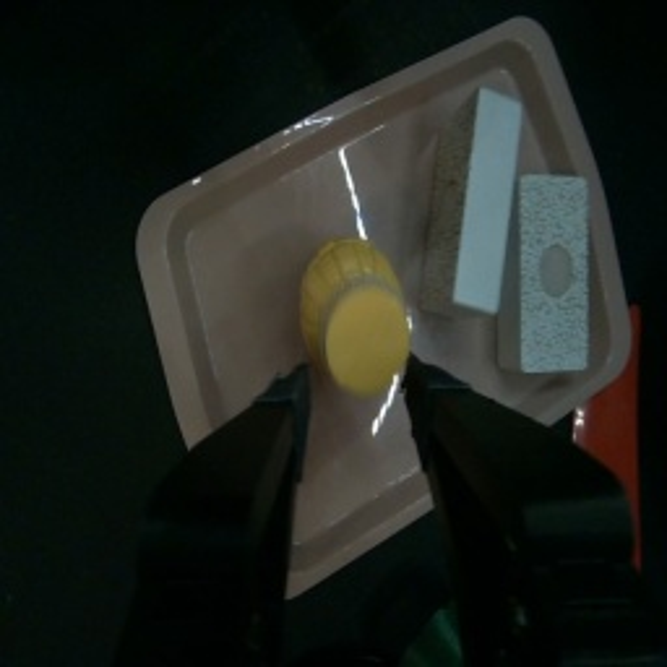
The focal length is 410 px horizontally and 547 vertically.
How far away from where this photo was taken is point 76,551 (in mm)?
179

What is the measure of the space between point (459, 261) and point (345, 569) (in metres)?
0.122

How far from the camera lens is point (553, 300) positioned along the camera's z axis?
0.616ft

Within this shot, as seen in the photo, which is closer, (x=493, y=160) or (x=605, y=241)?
(x=493, y=160)

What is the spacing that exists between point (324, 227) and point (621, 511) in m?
0.151

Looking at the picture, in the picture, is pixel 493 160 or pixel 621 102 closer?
pixel 493 160

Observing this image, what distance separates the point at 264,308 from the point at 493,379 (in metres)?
0.118

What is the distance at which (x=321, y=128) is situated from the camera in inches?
7.32

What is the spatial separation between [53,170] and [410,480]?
0.647ft

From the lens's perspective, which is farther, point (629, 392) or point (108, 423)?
point (629, 392)

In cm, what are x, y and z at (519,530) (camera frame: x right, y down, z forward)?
(3.3, 2.6, 7.2)

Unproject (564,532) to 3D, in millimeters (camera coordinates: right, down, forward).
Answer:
(40, 26, 71)

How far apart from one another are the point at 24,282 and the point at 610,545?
0.219m

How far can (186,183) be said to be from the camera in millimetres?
179

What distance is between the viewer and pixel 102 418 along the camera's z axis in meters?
0.182

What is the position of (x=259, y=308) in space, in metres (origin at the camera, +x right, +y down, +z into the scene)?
(-0.036, -0.008, 0.193)

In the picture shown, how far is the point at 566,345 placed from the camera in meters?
0.188

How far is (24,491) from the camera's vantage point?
0.580ft

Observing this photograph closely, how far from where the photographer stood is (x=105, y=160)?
185 mm

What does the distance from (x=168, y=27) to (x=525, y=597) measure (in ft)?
0.709

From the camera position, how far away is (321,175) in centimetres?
19.8
